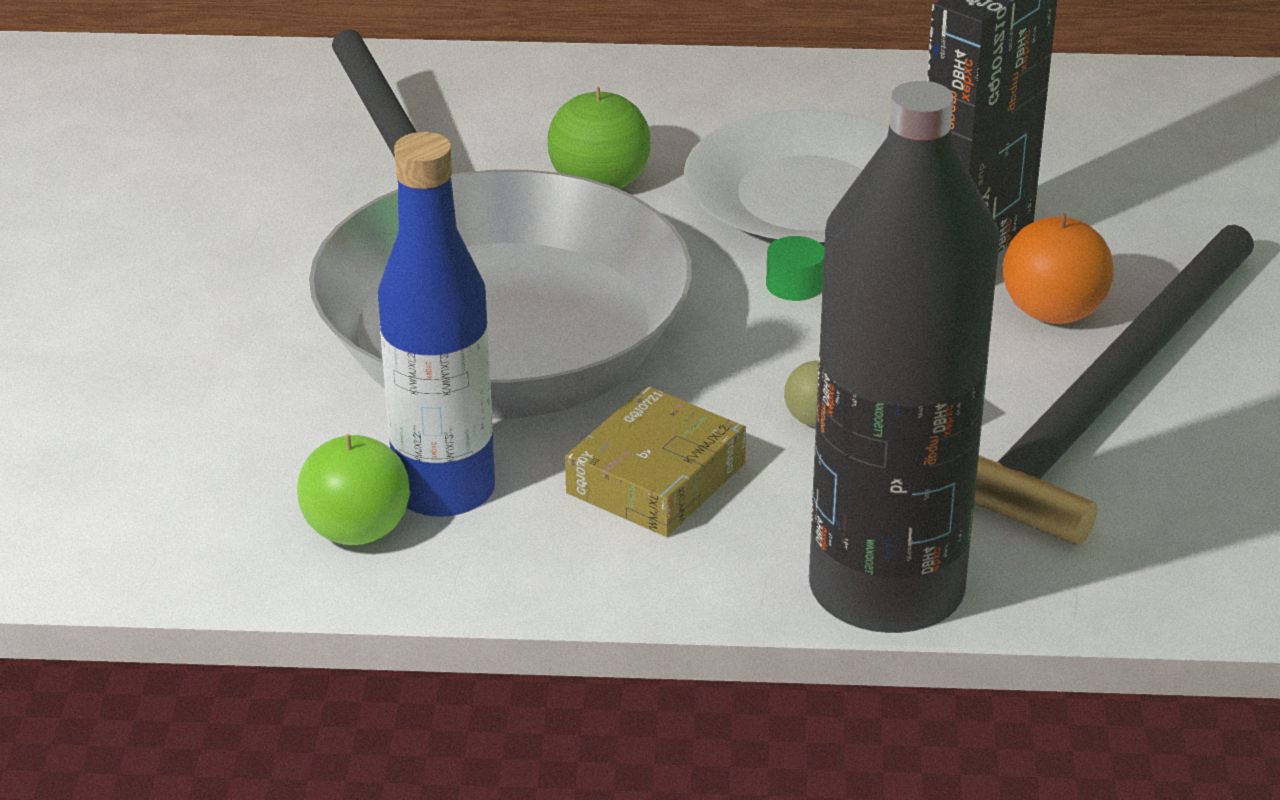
**Question:** Please tell me the depth of the cylinder at pixel (795,268) as seen from the camera. Report lengths in feet. Tell me briefly.
**Answer:** Close to 5.3 ft.

**Question:** What's the distance to the box at pixel (996,96) from the camera position? Report lengths in feet. Tell me briefly.
**Answer:** Roughly 5.2 ft from the viewpoint.

**Question:** What distance is the pan at pixel (535,260) from the camera at? Report lengths in feet. Tell me briefly.
**Answer:** Roughly 5.5 ft.

**Question:** What's the length of the vector from point (1001,176) to the cylinder at pixel (795,268)? Report lengths in feet. Tell me briefly.
**Answer:** 0.5 ft

**Question:** How far off is point (1001,176) from whoever took this picture? Report lengths in feet. Answer in a sentence.
**Answer:** The camera is 5.4 ft from point (1001,176).

